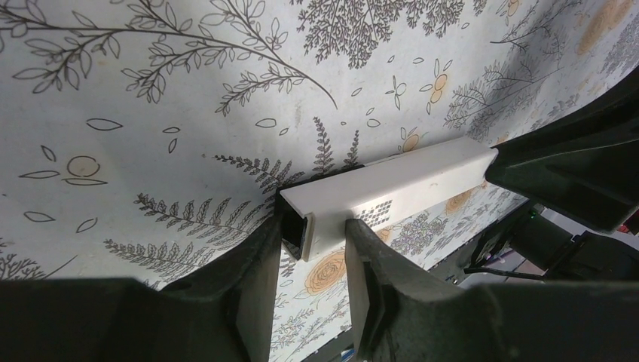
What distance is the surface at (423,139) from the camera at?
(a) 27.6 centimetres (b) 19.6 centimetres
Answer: b
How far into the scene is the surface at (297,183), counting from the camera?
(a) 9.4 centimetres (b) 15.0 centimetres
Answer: b
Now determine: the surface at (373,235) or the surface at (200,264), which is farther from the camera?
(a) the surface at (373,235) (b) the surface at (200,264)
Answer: b
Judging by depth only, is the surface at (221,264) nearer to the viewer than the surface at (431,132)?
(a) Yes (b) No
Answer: a
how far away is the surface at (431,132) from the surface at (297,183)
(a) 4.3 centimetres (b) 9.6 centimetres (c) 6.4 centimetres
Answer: b
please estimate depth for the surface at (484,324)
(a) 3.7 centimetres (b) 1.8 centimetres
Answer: a
